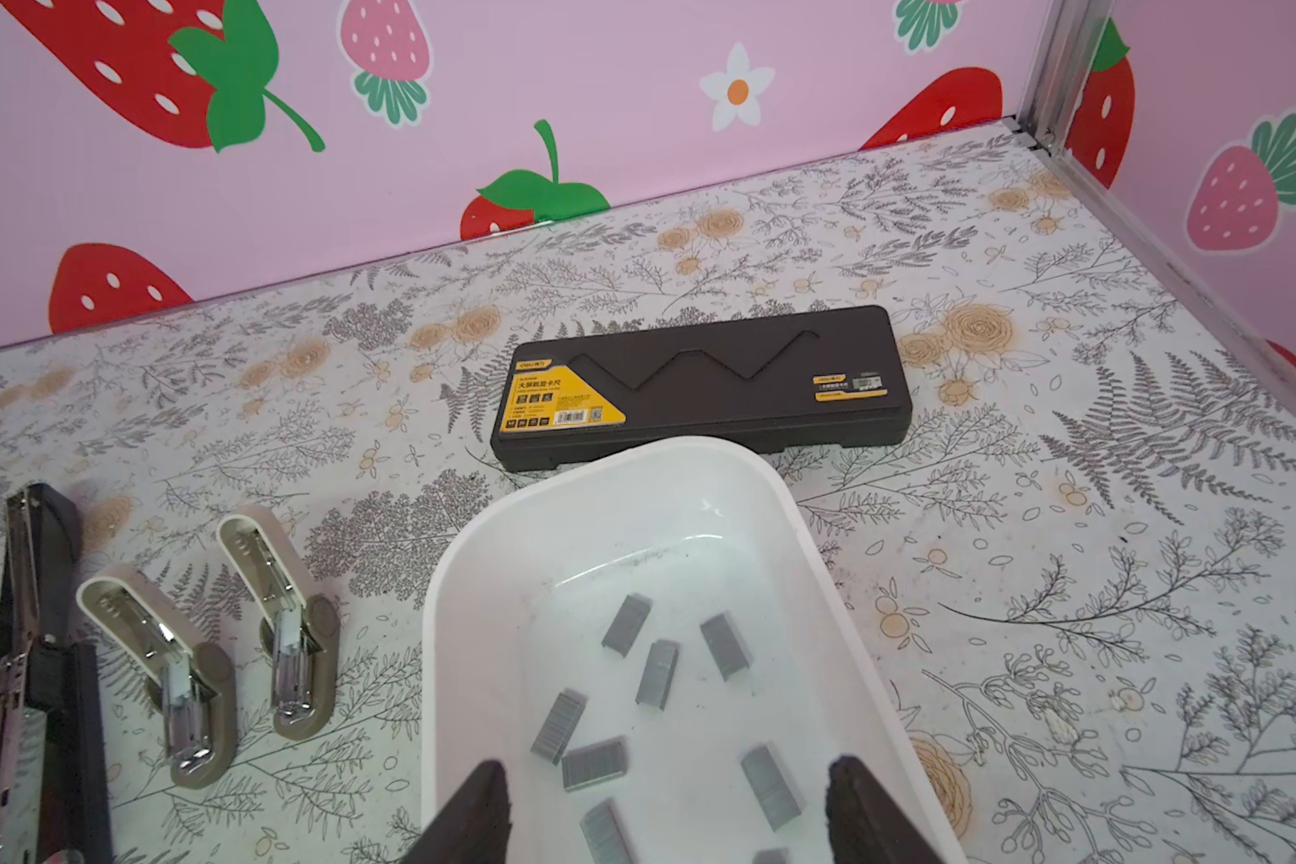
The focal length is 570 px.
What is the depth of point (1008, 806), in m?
0.223
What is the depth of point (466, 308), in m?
0.471
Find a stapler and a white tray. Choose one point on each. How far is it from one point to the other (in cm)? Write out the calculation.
Stapler: pixel (129, 606), depth ≈ 28.4 cm
White tray: pixel (675, 522), depth ≈ 29.7 cm
Difference across the image ≈ 27.6 cm
Depth difference = 29.7 − 28.4 = 1.3 cm
Distance = √(difference across the image² + depth difference²) = √(27.6² + 1.3²) = 27.6 cm
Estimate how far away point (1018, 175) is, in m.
0.451
